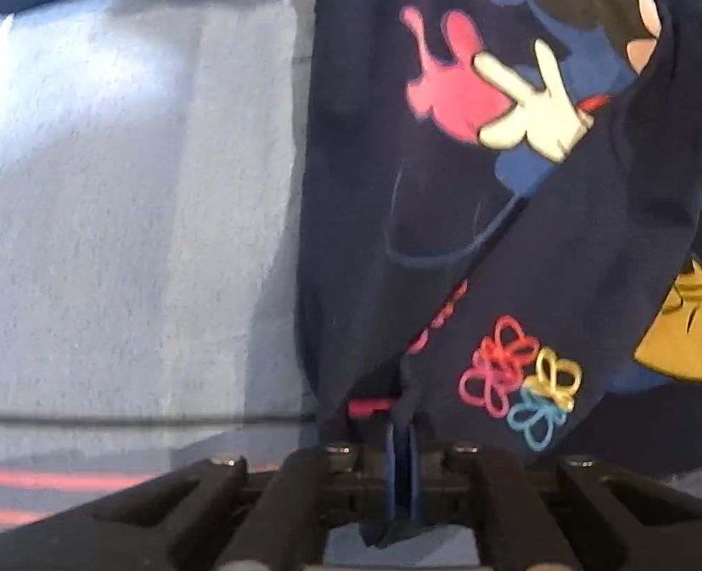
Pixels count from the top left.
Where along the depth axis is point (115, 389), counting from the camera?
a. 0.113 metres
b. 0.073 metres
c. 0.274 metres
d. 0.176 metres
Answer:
d. 0.176 metres
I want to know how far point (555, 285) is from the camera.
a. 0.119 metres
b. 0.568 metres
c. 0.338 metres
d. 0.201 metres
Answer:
d. 0.201 metres
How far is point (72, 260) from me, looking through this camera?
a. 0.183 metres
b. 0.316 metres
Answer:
a. 0.183 metres
